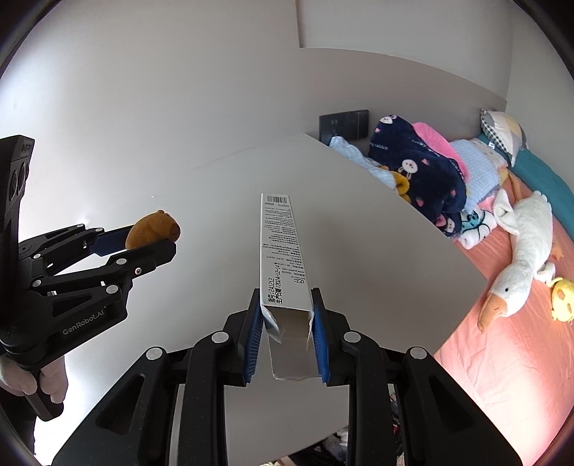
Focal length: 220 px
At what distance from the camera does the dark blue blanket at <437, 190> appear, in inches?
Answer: Maybe 15.3 inches.
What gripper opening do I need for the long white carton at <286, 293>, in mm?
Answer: Around 26 millimetres, I'd say.
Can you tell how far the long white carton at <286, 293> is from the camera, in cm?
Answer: 11.0 centimetres.
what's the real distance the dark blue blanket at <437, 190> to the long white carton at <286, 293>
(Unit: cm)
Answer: ~45.3 centimetres
